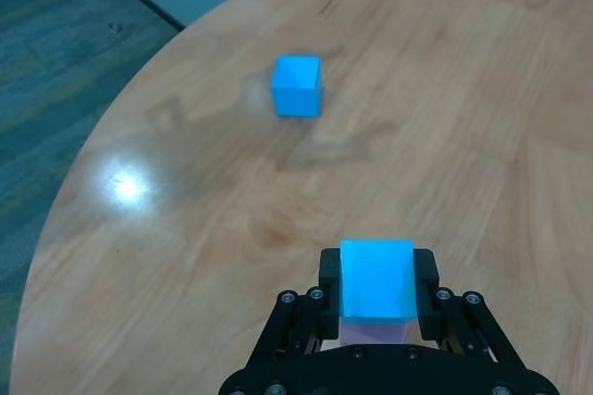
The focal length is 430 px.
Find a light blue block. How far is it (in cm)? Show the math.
Location: (296, 82)
Endpoints: (297, 54), (297, 116)
Size in the image = 116 - 54 = 62 px
Real size ≈ 4.3 cm
Distance = focal length * real size / size in the image = 430 * 4.3 / 62 = 29.8 cm
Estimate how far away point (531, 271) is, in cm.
24.1
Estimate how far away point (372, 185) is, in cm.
27.6
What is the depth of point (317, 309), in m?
0.134
